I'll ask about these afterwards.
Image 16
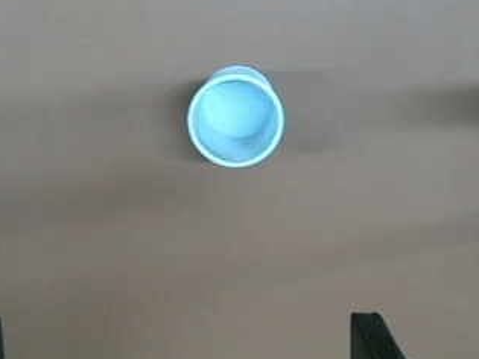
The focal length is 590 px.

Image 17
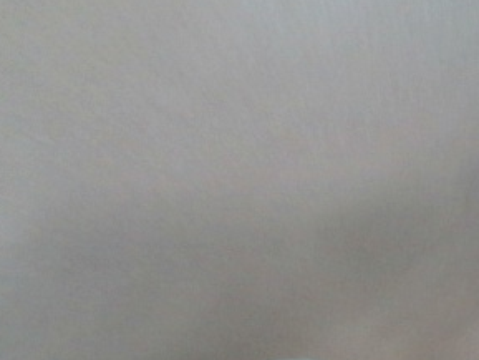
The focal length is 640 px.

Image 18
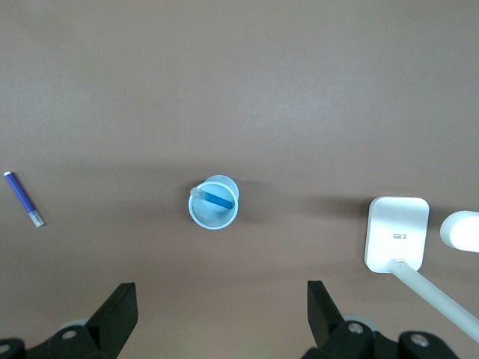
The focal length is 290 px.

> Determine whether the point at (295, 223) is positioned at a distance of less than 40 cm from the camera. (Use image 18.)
No.
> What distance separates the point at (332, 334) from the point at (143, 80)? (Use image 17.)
Just about 10.6 cm.
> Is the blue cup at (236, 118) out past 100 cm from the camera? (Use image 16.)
No.
